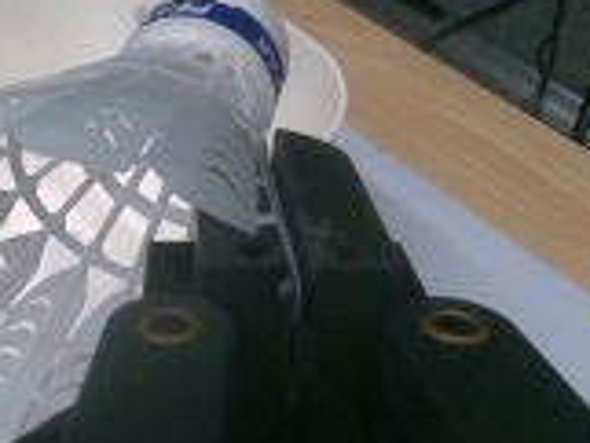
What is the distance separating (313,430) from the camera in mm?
82

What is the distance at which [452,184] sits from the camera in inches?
17.82

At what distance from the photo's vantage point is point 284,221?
9.3 cm

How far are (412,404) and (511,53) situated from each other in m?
1.46

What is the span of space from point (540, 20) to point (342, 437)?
1533 millimetres

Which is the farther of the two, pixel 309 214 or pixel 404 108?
pixel 404 108

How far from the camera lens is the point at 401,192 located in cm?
42.1

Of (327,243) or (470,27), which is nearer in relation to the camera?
(327,243)

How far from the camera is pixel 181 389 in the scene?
0.07m

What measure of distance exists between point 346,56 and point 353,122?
0.06 meters

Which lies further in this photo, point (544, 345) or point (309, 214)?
point (544, 345)

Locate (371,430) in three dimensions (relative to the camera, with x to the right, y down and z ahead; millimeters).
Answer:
(7, 20, 80)

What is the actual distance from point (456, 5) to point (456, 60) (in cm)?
15.2

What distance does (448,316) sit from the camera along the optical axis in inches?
3.01

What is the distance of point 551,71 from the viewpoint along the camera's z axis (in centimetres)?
141.4

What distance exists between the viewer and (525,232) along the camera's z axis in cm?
43.6

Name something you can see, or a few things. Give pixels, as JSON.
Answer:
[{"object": "white shuttlecock", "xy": [53, 214]}]

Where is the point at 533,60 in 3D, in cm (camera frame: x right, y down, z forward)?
(40.8, -28.3, 143.2)
